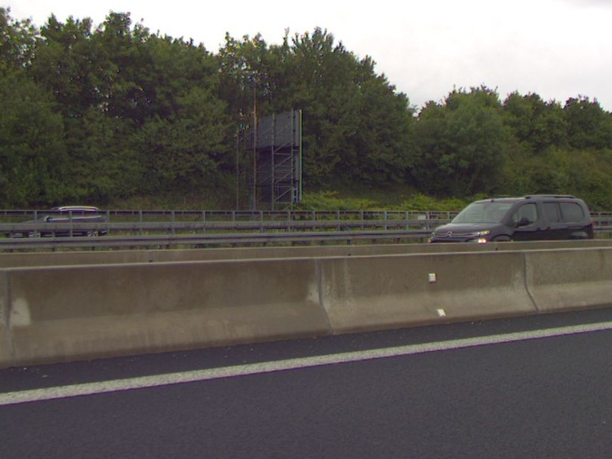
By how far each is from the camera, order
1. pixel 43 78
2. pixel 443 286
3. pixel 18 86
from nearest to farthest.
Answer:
pixel 443 286 → pixel 18 86 → pixel 43 78

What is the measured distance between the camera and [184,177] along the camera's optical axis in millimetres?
51524

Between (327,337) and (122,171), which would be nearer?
(327,337)

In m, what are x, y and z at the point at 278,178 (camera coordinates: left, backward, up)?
(1.89, -49.84, 3.20)

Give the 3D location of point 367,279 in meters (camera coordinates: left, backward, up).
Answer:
(-0.68, -9.01, -0.55)

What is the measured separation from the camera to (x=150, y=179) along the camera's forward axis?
4893 centimetres

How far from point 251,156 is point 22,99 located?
1914 centimetres

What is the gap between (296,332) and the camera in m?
8.19

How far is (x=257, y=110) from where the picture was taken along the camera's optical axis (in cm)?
5664

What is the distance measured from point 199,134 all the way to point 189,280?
42.9 m

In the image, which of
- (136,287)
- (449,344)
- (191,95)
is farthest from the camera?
(191,95)

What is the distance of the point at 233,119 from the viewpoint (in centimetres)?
5545

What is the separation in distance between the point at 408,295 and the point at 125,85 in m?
44.3

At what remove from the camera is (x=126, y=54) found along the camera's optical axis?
160 feet

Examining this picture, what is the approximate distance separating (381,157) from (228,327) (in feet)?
186

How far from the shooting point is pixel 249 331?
25.6 feet

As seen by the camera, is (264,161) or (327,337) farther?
(264,161)

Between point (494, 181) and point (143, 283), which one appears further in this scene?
point (494, 181)

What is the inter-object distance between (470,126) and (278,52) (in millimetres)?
16701

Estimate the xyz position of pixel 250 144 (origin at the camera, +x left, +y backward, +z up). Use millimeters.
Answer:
(3865, -51754, 5641)

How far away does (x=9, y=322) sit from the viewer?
6.35m

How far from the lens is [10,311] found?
6.36 m

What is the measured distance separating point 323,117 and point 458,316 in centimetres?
4747
